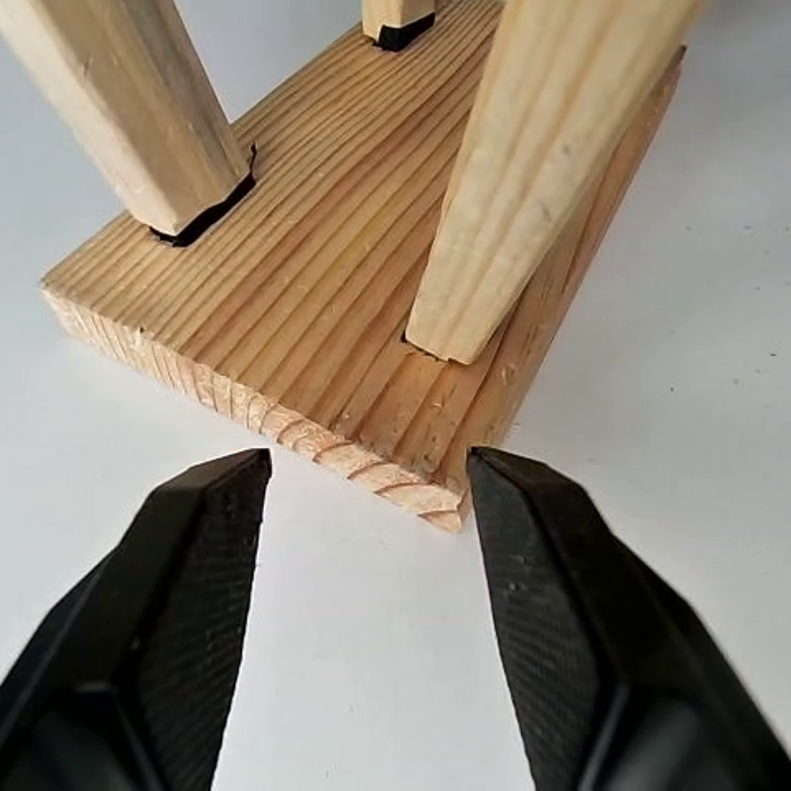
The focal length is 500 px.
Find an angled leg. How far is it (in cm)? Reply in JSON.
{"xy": [571, 73], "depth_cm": 6.5}
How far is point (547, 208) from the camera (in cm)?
8.3
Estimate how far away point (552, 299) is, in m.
0.145
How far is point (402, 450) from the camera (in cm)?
12.0
